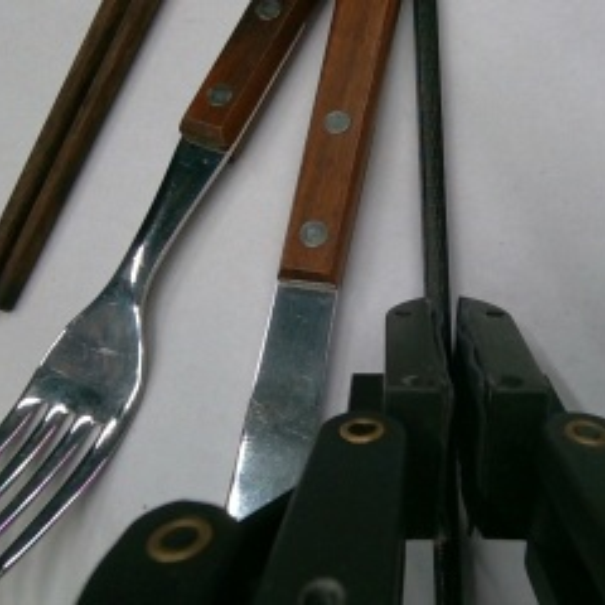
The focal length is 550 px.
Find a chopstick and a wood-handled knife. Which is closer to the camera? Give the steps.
Chopstick: at (59, 147), depth ≈ 13.1 cm
Wood-handled knife: at (283, 422), depth ≈ 10.4 cm
Compare the depths: 10.4 < 13.1
Answer: wood-handled knife
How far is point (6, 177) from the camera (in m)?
0.131
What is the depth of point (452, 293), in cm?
11.3
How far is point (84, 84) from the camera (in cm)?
13.5
